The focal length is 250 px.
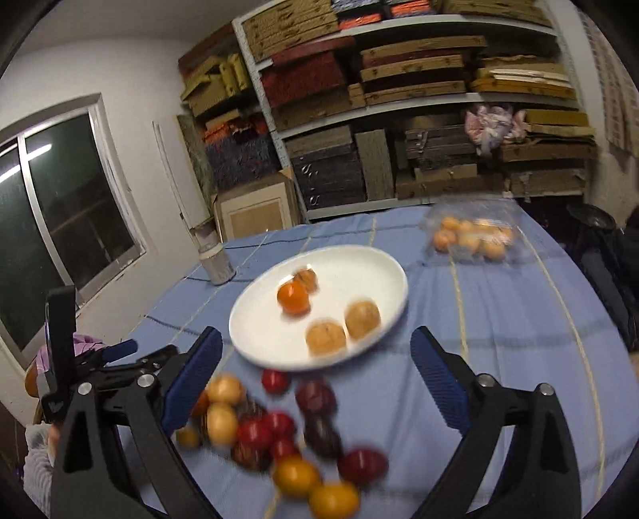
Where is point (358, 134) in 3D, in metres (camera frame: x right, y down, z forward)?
(0.233, -0.695, 1.186)

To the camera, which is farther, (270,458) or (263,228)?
(263,228)

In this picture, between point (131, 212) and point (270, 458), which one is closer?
point (270, 458)

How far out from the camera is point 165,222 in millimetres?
1344

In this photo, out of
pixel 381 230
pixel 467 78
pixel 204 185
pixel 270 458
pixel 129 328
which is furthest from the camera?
pixel 204 185

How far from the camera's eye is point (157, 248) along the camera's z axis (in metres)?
1.296

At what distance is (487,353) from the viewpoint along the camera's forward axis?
0.667 feet

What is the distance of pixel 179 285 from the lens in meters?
0.586

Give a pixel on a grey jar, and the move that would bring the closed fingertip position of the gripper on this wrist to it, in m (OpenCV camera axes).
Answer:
[215, 261], offset (-0.223, -0.040, 0.383)

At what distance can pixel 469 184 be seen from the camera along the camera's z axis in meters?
1.054

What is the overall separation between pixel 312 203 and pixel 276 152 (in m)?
0.398

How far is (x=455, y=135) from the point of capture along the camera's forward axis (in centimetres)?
98.1

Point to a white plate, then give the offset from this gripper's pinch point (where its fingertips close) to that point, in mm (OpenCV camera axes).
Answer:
[383,280], offset (98, -11, 221)

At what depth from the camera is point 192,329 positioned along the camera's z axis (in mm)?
411

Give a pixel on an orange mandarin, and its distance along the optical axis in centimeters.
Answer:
(293, 297), 34.1 centimeters

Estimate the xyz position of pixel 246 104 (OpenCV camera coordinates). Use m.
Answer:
(-0.514, -1.175, 1.500)

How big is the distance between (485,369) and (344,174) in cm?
128.9

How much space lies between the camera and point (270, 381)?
9.49 inches

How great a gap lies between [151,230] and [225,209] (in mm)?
527

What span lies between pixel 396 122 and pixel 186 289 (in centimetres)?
126.0
